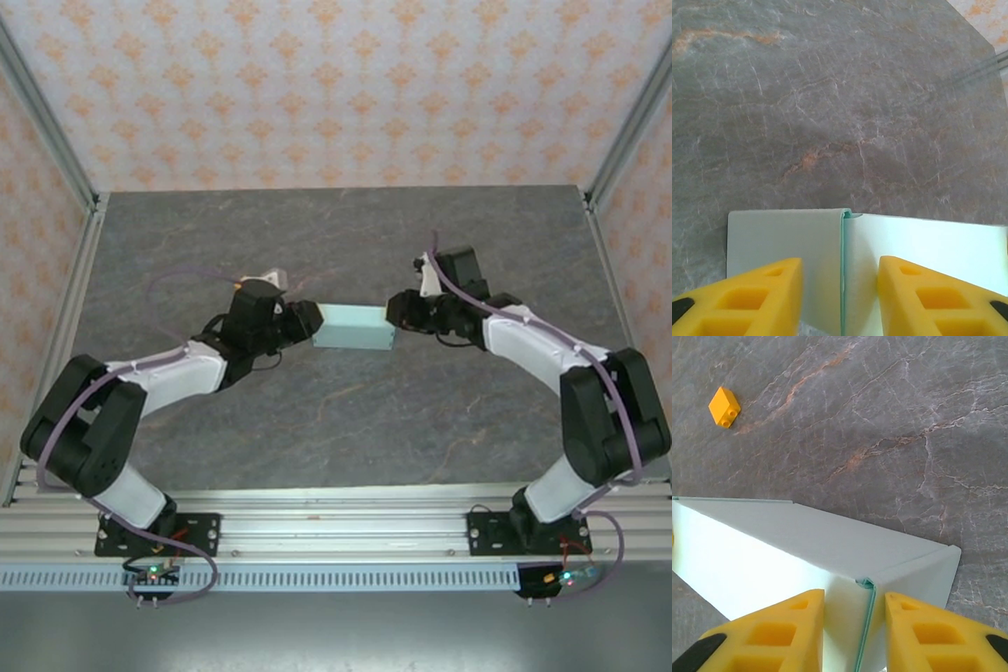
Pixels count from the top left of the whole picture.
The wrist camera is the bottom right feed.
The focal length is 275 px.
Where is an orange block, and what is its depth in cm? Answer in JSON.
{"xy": [724, 407], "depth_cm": 31.9}
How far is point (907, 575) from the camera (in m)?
0.108
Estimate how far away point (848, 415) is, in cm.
23.3
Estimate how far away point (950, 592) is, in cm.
17.1
